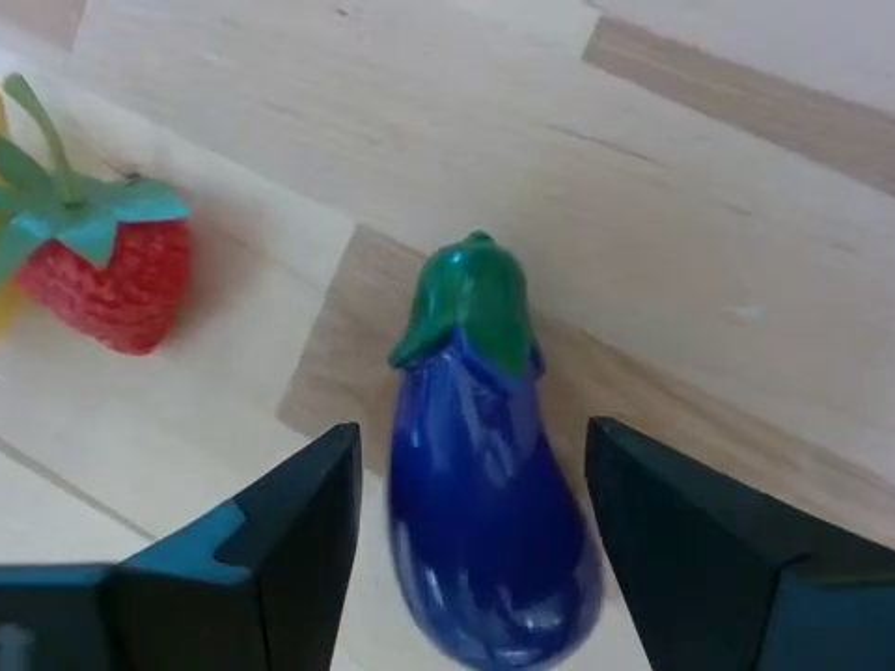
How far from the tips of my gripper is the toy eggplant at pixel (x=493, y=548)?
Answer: 1.8 cm
